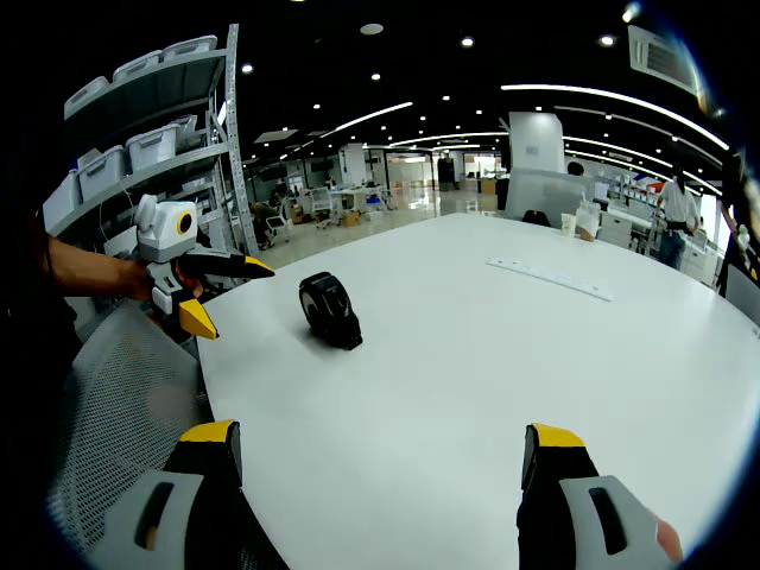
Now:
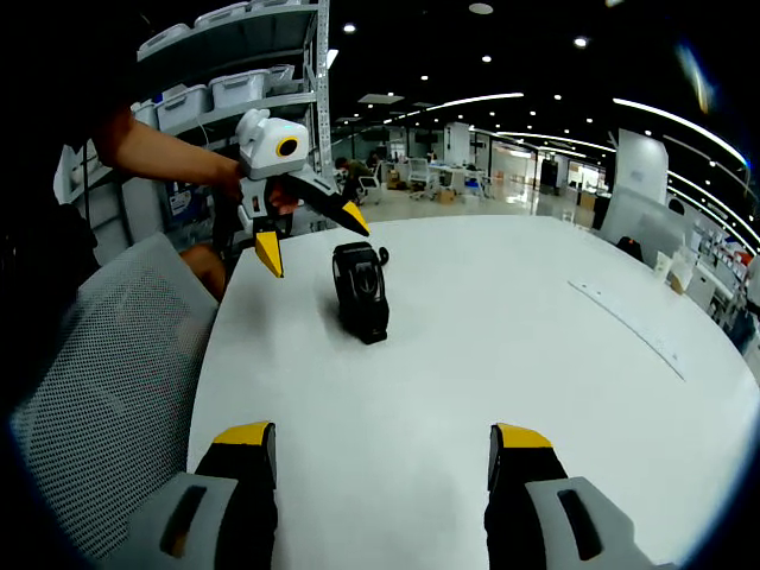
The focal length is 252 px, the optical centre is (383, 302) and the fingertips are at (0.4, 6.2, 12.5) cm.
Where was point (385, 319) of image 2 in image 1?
[357, 328]
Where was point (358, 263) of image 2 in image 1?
[327, 288]
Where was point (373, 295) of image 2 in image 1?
[344, 311]
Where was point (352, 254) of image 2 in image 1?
[319, 283]
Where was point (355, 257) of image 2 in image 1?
[322, 285]
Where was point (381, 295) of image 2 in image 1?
[349, 309]
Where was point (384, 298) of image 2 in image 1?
[351, 312]
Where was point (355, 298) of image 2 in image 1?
[332, 316]
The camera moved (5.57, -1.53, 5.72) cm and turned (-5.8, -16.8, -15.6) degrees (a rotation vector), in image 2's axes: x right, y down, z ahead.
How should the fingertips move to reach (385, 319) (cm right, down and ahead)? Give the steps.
Same point in image 1: (357, 328)
Lens distortion: small
With the camera's turn undone = (357, 328) rotated by (5.8, 16.8, 15.6) degrees = (428, 305)
Shift in x = 428 - 385 = 43 px
Pixels from centre = 428 - 383 = 45 px
Depth = (focal length · move right - pixels from centre · move ahead) / shift = (252 · 5.57 - 45 · 5.72) / 43 = (1403.64 - 257.4) / 43 = 1146.24 / 43 = 26.7 cm
Right of the camera = (x - centre x) · depth / focal length = (385 - 383) · 26.7 / 252 = 0.2 cm
Down from the camera = (y - centre y) · depth / focal length = (319 - 302) · 26.7 / 252 = 1.8 cm
From the fingertips = (right, down, depth) - fingertips = (0.2, 1.8, 26.7) - (0.4, 6.2, 12.5) = (-0.2, -4.4, 14.2) cm
Between the fingers? no
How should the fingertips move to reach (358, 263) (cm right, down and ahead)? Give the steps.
Same point in image 1: (327, 288)
Lens distortion: small
With the camera's turn undone = (327, 288) rotated by (5.8, 16.8, 15.6) degrees = (410, 258)
Shift in x = 410 - 358 = 52 px
Pixels from centre = 410 - 383 = 27 px
Depth = (focal length · move right - pixels from centre · move ahead) / shift = (252 · 5.57 - 27 · 5.72) / 52 = (1403.64 - 154.44) / 52 = 1249.2 / 52 = 24.0 cm
Right of the camera ≈ -2.5 cm
Down from the camera ≈ -3.9 cm
From the fingertips = (right, down, depth) - fingertips = (-2.5, -3.9, 24.0) - (0.4, 6.2, 12.5) = (-2.9, -10.1, 11.5) cm
Between the fingers? no
